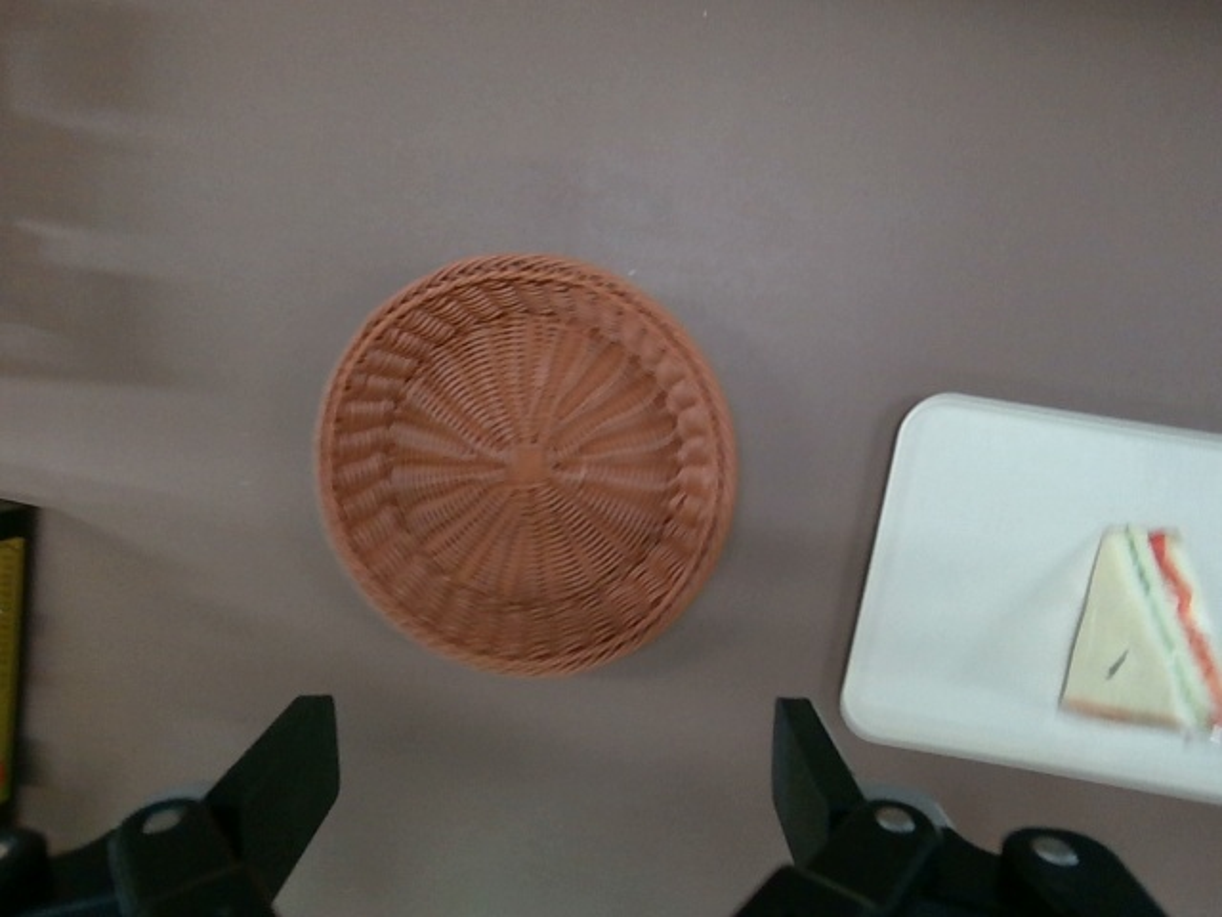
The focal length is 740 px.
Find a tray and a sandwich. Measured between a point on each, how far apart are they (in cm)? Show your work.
Tray: at (976, 593), depth: about 55.1 cm
Sandwich: at (1142, 633), depth: about 54.5 cm
Offset across the image: about 12.5 cm
Depth offset = 55.1 - 54.5 = 0.6 cm
Distance = sqrt(offset across the image^2 + depth offset^2) = sqrt(12.5^2 + 0.6^2) = 12.5 cm
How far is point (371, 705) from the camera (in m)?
0.602
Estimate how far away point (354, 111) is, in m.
0.535
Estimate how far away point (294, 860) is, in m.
0.128
